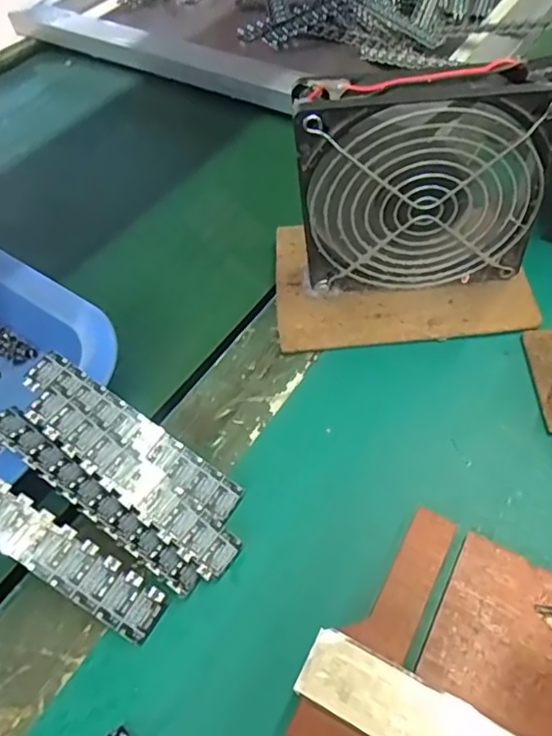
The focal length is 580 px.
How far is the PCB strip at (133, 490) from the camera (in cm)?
24.7
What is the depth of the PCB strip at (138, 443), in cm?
25.8
